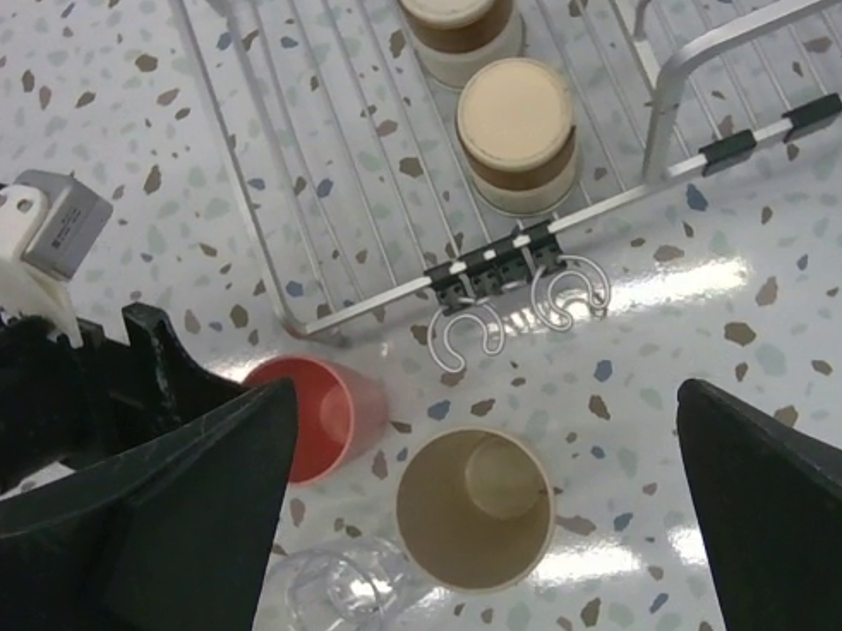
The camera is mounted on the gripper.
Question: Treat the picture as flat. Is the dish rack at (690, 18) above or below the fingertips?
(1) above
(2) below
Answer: (1)

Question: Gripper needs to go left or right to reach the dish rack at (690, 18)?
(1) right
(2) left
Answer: (1)

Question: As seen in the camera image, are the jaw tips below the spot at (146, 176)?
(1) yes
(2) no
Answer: (1)

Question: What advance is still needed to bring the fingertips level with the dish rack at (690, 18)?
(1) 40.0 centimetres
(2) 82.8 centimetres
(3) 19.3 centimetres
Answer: (1)

